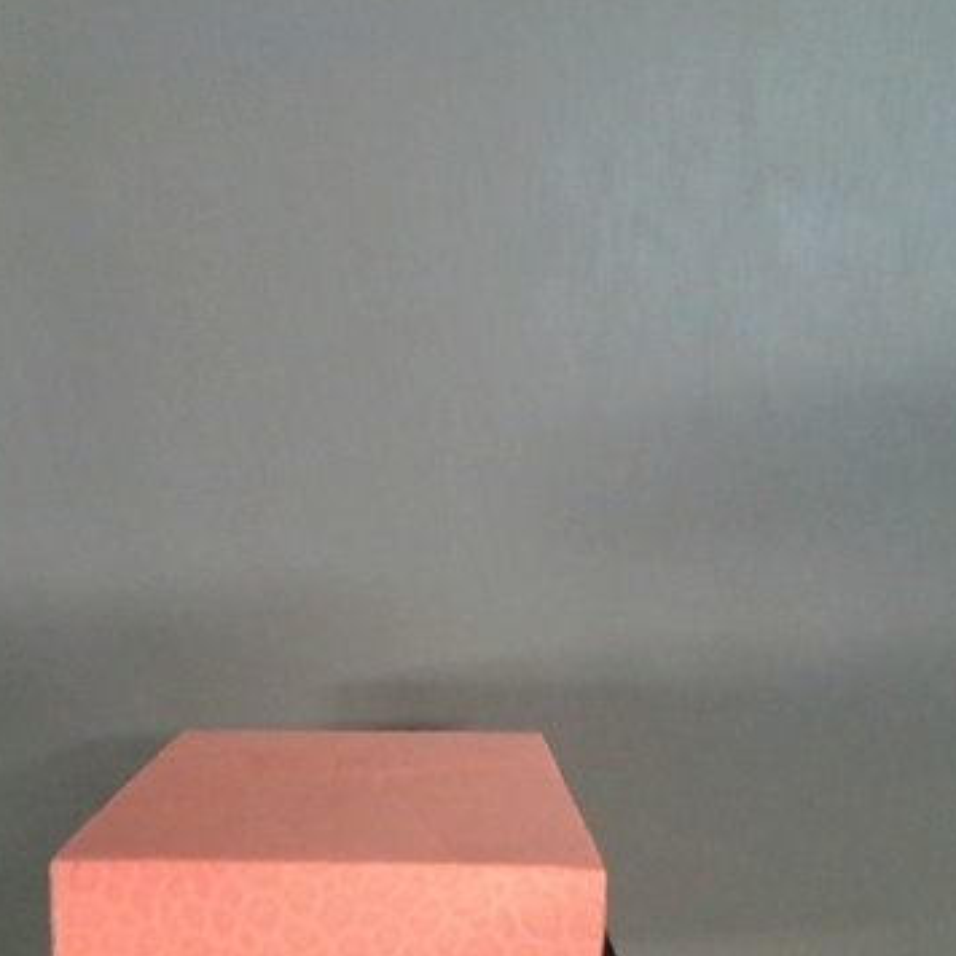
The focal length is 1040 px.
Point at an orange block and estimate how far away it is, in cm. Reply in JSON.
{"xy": [334, 933], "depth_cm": 10.9}
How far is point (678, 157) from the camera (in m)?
0.204
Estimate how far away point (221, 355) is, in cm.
20.5
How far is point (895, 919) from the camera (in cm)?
21.9
